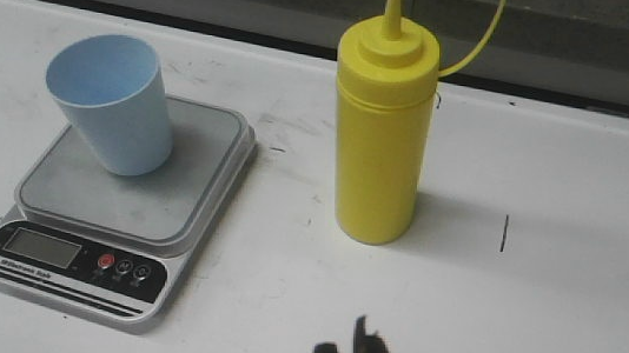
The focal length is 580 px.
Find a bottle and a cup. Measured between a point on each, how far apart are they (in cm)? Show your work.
Bottle: pixel (386, 75), depth ≈ 32.8 cm
Cup: pixel (104, 81), depth ≈ 42.6 cm
Offset in the image plane ≈ 19.9 cm
Depth offset = 42.6 - 32.8 = 9.8 cm
Total distance = √(offset in the image plane² + depth offset²) = √(19.9² + 9.8²) = 22.2 cm
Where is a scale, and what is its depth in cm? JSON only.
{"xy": [97, 244], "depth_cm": 42.8}
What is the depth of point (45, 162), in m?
0.456
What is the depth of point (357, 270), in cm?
44.5
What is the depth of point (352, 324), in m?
0.419
